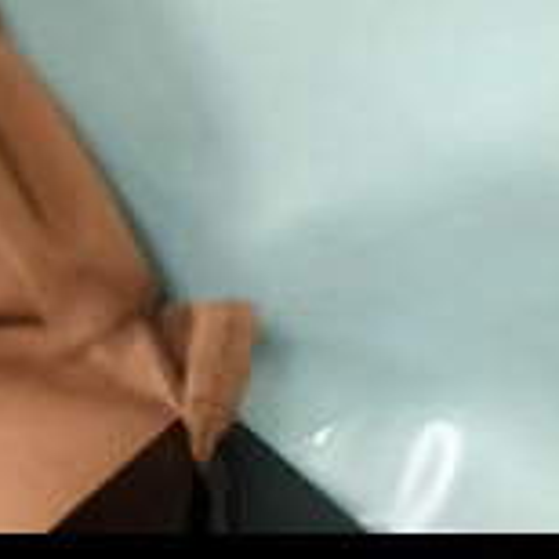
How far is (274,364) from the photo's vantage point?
0.179 m

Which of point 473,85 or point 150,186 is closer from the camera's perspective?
point 473,85

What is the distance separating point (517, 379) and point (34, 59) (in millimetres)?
117

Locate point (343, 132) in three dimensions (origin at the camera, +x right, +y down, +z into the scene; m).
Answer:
(0.011, -0.025, 0.141)

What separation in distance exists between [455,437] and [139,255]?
7.6cm

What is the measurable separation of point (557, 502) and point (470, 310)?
3.9 cm

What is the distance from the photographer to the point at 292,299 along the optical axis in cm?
16.8

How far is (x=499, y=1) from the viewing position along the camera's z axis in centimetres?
12.0

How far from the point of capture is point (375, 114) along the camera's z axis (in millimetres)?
136

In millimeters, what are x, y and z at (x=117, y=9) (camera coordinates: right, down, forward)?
(-31, -52, 156)

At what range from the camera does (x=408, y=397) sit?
163 millimetres

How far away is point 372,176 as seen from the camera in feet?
0.465

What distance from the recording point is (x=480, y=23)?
12.1 centimetres

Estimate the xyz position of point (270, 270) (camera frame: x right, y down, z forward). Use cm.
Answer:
(-0.2, -0.2, 16.7)

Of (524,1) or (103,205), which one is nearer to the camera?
(524,1)

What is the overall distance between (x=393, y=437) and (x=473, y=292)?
0.041 meters

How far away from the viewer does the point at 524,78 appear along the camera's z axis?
0.397 ft

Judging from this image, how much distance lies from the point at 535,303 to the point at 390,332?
1.16 inches

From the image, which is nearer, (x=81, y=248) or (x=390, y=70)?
(x=390, y=70)

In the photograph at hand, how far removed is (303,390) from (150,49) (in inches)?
3.00

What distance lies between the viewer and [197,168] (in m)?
0.162
